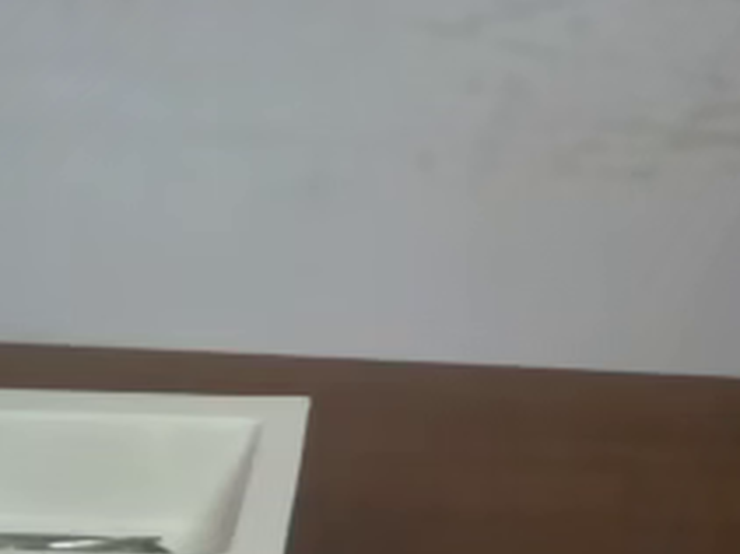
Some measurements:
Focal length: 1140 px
**Question:** Is the bare white wall at [341, 33] in excess of 1000 millimetres from the lens? Answer yes or no.
**Answer:** No

**Question:** Estimate how far from the lens the surface at [457, 127] is. Answer in millimetres. Answer in a sentence.
**Answer:** It's about 591 millimetres away.

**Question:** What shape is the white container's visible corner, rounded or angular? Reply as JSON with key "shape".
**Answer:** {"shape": "angular"}

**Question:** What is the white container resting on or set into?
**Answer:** It is on a flat brown surface.

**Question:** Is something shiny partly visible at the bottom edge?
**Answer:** Yes, at the bottom left.

**Question:** Report the depth value at the surface at [299, 261]. Answer in millimetres. Answer in a sentence.
**Answer:** It's 625 millimetres away.

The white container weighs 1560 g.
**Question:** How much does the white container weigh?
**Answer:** The white container weighs 1560 g.

